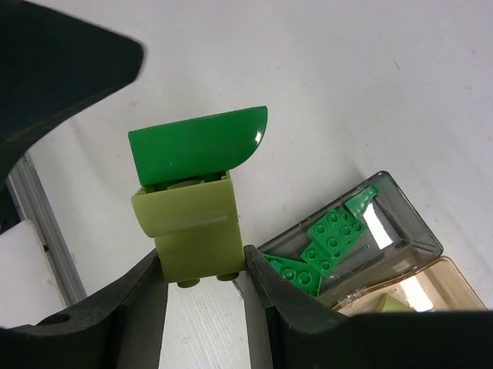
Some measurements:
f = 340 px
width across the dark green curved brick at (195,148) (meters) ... 0.02
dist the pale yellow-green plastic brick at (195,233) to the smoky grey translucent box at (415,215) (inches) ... 9
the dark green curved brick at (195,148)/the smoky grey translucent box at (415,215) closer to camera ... dark green curved brick
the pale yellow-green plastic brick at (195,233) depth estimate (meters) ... 0.13
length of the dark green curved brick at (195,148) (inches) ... 2
